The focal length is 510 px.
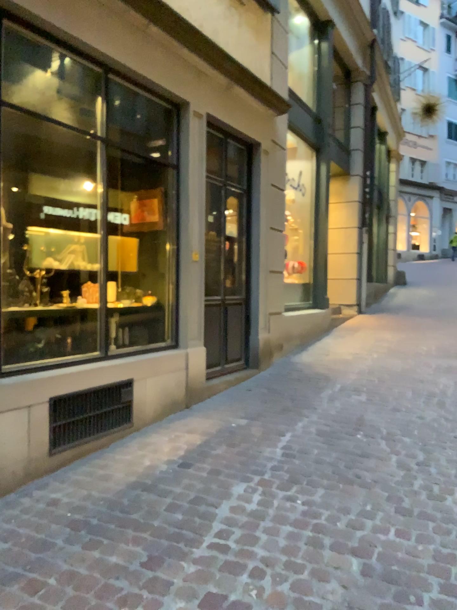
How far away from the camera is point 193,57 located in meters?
4.13

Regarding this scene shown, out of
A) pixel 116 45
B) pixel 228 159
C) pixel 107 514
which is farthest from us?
pixel 228 159

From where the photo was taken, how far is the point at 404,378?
16.0ft

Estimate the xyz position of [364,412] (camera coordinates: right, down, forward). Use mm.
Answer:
(1057, 880, 3961)

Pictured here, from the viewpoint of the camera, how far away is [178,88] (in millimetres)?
4035

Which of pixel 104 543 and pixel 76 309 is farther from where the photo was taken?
pixel 76 309

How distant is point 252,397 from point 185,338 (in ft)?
2.58

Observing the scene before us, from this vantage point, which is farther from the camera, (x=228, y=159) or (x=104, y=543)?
(x=228, y=159)

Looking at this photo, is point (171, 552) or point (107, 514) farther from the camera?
point (107, 514)

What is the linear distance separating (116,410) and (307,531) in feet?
5.35

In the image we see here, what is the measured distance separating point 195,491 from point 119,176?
2.79m

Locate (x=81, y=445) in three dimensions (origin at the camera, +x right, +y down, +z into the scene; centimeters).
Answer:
(-92, 92, 321)

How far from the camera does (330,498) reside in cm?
264

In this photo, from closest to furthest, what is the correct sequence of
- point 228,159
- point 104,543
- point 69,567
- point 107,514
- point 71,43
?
point 69,567 < point 104,543 < point 107,514 < point 71,43 < point 228,159

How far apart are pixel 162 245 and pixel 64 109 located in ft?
4.62

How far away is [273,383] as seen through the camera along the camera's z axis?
482 centimetres

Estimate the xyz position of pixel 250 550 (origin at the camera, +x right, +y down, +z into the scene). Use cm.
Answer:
(10, 108, 219)

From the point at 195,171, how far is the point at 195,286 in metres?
0.95

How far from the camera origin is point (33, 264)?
3395 millimetres

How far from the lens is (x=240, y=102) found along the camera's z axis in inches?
191

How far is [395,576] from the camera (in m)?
2.02

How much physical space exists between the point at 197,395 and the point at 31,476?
5.79 feet

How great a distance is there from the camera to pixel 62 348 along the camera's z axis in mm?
3434
